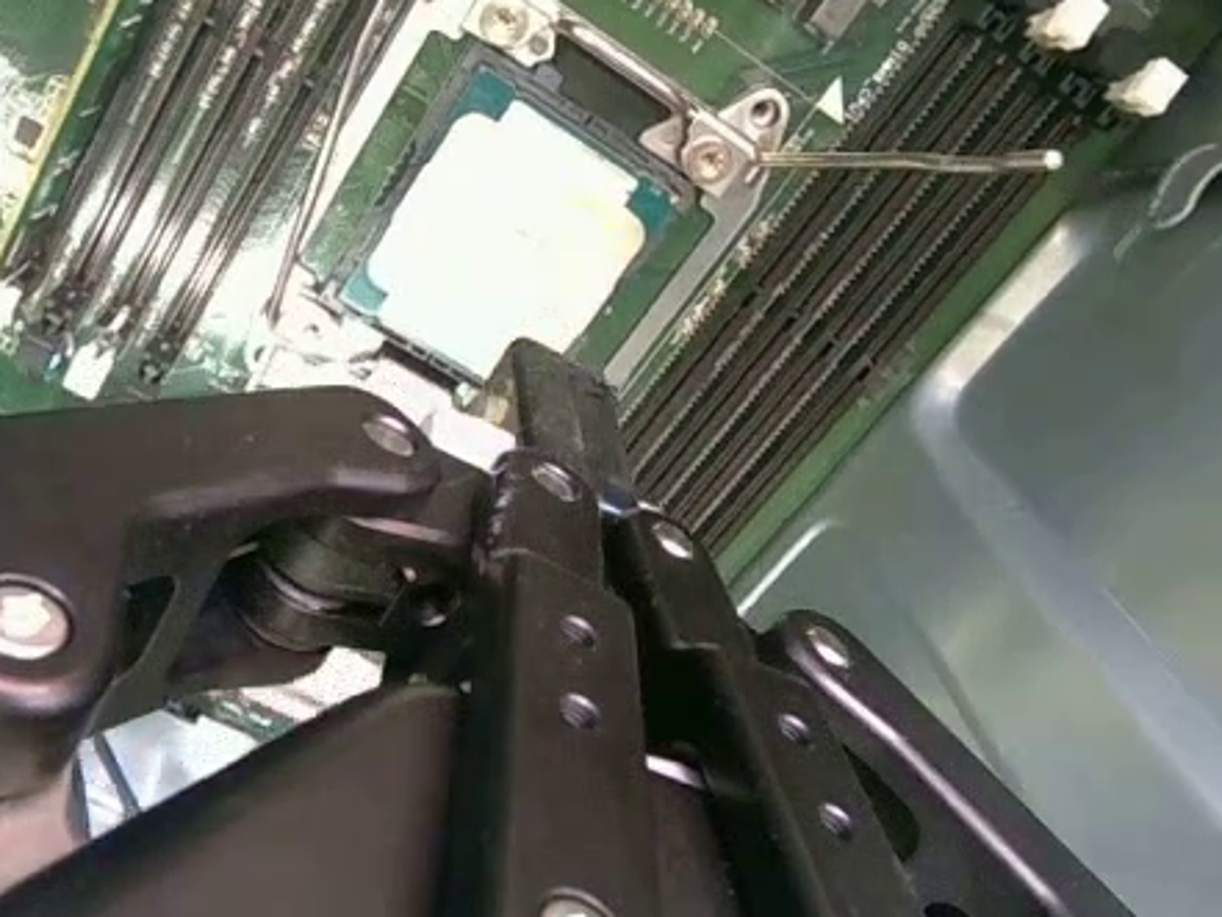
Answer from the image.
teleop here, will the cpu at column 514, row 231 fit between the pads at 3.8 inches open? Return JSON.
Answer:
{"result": true}
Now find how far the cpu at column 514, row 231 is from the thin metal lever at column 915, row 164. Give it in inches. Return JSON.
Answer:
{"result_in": 3.1}
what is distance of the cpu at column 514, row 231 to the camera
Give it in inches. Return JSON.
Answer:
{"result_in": 8.3}
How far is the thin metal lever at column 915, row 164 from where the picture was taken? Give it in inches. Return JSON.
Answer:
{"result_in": 8.2}
